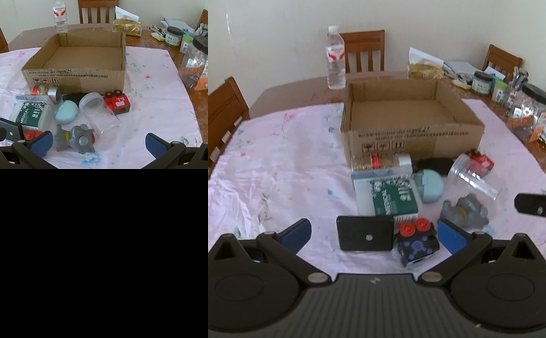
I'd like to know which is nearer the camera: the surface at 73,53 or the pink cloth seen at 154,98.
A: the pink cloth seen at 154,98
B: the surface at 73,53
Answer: A: the pink cloth seen at 154,98
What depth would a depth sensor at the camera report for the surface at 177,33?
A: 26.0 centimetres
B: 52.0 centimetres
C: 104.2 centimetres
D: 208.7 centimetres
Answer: B: 52.0 centimetres
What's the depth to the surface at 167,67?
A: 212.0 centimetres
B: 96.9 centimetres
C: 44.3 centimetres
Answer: C: 44.3 centimetres
